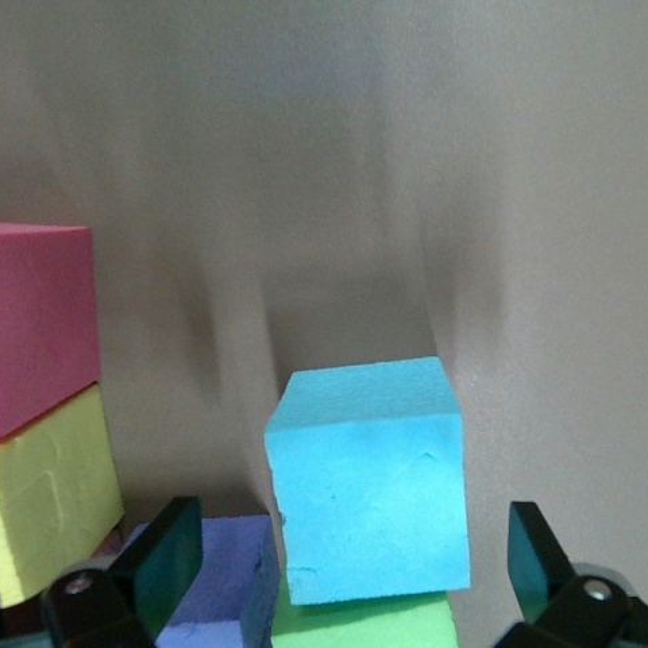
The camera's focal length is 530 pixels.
Query: To close the gap between the light blue block located at (365, 438) and the pink block located at (26, 350) by moving only the light blue block located at (365, 438), which way should the arm slide it in the image, left or right?
Result: left
Query: When the green block located at (407, 621) is pulled away from the pink block located at (26, 350), which side of the green block located at (407, 621) goes last, left or right?
Result: left
